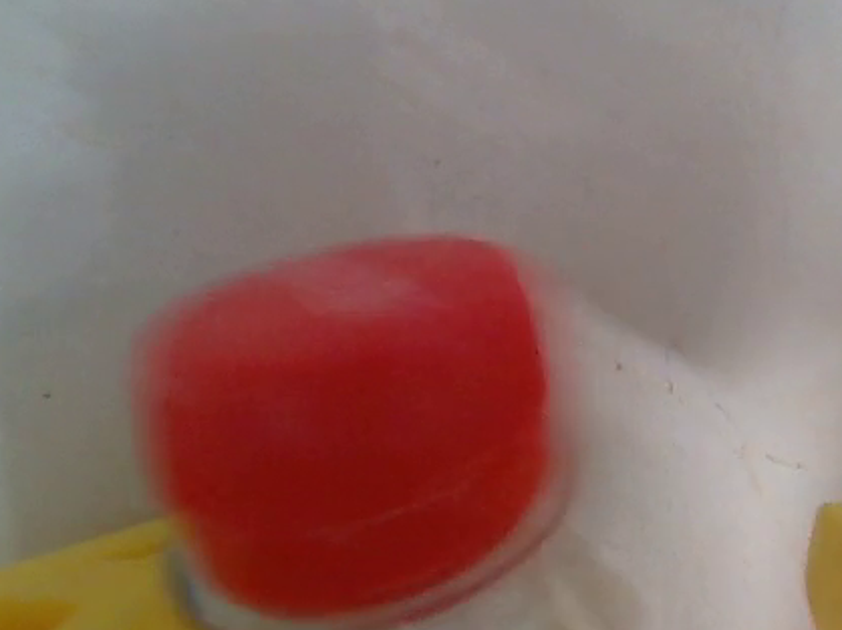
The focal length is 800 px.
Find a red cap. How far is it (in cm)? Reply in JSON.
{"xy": [347, 411], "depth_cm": 7.6}
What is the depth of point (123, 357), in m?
0.085
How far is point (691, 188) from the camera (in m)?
0.103
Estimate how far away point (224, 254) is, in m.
0.086
